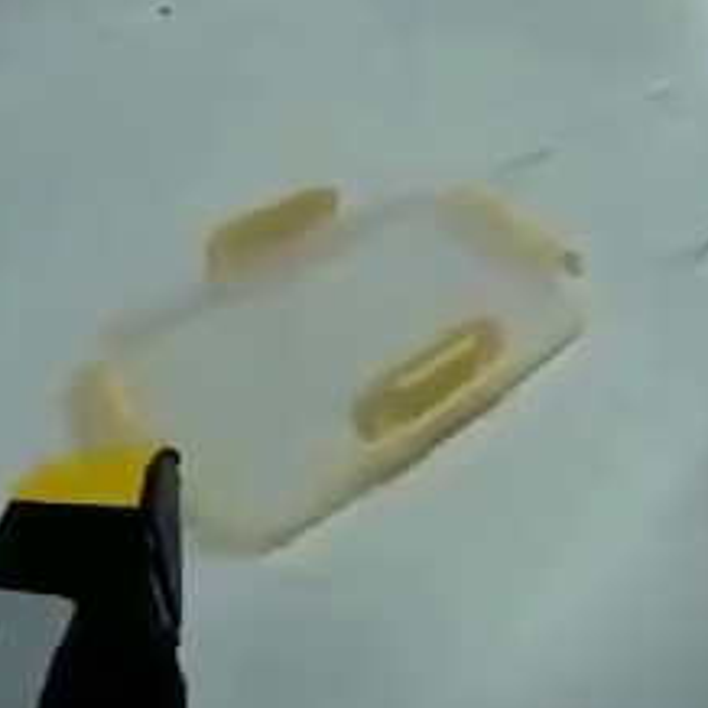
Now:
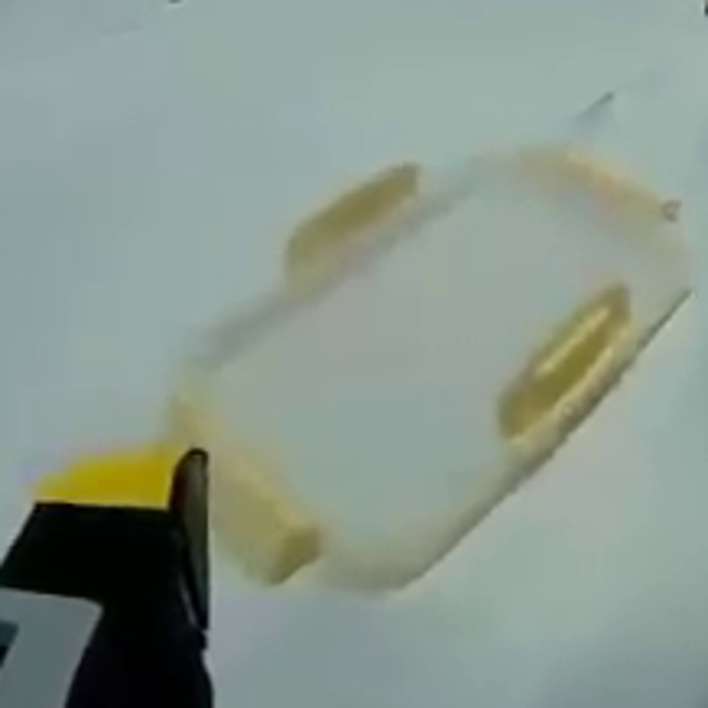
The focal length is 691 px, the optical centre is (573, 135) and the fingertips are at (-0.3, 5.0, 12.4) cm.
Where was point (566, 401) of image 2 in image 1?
[429, 417]
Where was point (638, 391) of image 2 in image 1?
[503, 420]
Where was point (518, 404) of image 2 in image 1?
[373, 412]
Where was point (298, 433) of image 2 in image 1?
[193, 413]
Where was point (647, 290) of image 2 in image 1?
[531, 330]
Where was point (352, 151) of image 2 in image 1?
[293, 172]
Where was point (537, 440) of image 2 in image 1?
[394, 448]
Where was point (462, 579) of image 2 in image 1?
[316, 559]
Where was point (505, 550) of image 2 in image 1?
[356, 540]
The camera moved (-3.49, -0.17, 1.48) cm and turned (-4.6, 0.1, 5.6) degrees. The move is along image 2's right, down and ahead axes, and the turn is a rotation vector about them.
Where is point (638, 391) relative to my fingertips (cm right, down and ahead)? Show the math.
Match in image 1: (503, 420)
Lens distortion: large, but it mostly cancels out here
Without the rotation = (503, 420) rotated by (4.6, -0.1, -5.6) degrees = (529, 362)
Parallax in x = 529 − 638 = -109 px
Pixels from centre = 529 − 573 = -44 px
Depth = (focal length × move right − pixels from centre × move ahead) / parallax = (691 × (-3.49) − (-44) × 1.48) / (-109) = (-2411.59 − (-65.12)) / (-109) = -2346.47 / (-109) = 21.5 cm
Right of the camera ≈ 2.1 cm
Down from the camera ≈ 8.4 cm
Offset = (right, down, depth) − fingertips = (2.1, 8.4, 21.5) − (-0.3, 5.0, 12.4) = (2.4, 3.4, 9.1) cm
Is that point where the fingertips would close? no
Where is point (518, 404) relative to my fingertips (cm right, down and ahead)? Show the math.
Match in image 1: (373, 412)
Lens distortion: too large to triangulate
Depth ≈ 17.6 cm
Right of the camera ≈ -1.5 cm
Down from the camera ≈ 7.3 cm
Offset = (right, down, depth) − fingertips = (-1.5, 7.3, 17.6) − (-0.3, 5.0, 12.4) = (-1.2, 2.3, 5.2) cm
Is that point where the fingertips would close? no
